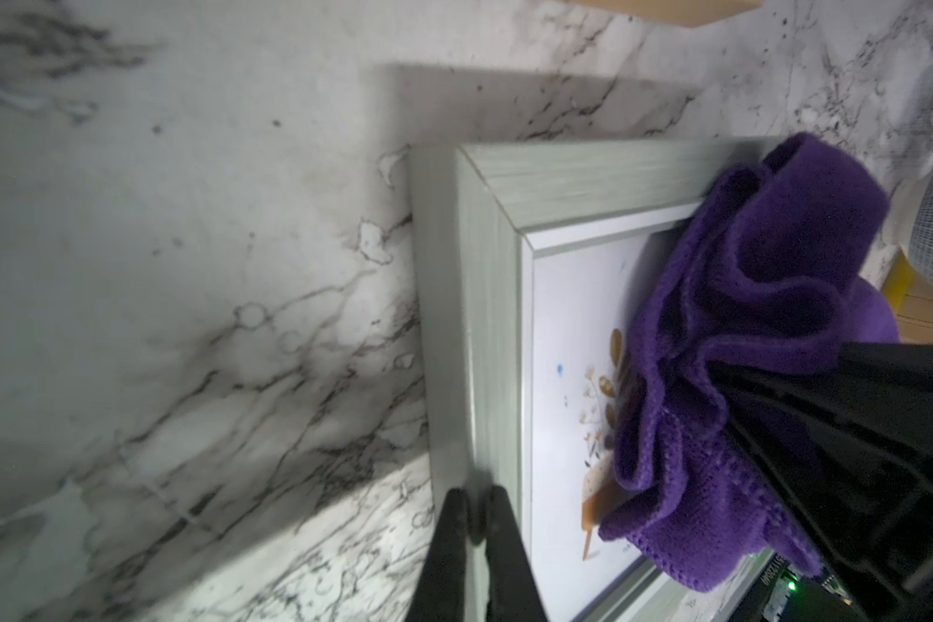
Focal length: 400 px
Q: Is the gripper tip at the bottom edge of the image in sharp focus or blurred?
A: Blurred
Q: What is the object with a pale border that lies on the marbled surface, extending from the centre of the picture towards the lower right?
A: It is a framed picture.
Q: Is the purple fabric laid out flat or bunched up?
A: Bunched up
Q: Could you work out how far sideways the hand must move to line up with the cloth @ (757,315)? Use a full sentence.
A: The side-to-side move that centers the gripper on the cloth @ (757,315) is 8.0cm to the right.
